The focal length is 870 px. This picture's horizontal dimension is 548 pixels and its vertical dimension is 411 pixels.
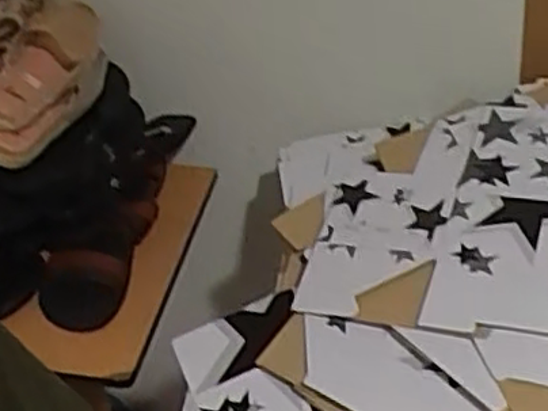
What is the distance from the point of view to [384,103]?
1300mm

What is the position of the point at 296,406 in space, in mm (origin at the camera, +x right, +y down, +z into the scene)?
(23, 208, 893)

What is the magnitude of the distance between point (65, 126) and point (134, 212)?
0.142m

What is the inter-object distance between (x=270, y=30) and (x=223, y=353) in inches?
24.63

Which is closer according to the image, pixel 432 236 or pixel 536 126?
pixel 432 236

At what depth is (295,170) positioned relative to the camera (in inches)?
45.77

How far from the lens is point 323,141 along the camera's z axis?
124.4 cm

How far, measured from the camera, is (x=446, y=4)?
3.531 ft

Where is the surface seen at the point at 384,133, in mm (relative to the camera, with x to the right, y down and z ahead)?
(155, -101, 1214)

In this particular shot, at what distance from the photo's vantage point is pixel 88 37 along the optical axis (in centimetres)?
114.1

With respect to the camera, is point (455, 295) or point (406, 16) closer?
point (455, 295)

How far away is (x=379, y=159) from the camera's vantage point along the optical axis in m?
1.091

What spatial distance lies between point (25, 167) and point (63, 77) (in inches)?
5.23

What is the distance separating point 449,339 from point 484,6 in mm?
432

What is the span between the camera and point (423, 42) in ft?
3.806

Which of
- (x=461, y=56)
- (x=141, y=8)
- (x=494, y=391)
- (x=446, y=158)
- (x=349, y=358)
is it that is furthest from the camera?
(x=141, y=8)

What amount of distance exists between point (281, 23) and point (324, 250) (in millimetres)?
514

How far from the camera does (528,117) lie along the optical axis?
1055mm

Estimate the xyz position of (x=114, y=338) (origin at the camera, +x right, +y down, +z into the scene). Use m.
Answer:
(-0.199, 0.166, 1.090)

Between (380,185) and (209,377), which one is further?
(380,185)

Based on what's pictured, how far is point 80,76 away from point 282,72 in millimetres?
376

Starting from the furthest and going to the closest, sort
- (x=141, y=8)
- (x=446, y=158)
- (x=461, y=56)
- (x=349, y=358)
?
(x=141, y=8) > (x=461, y=56) > (x=446, y=158) > (x=349, y=358)

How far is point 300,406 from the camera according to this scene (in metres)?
0.891
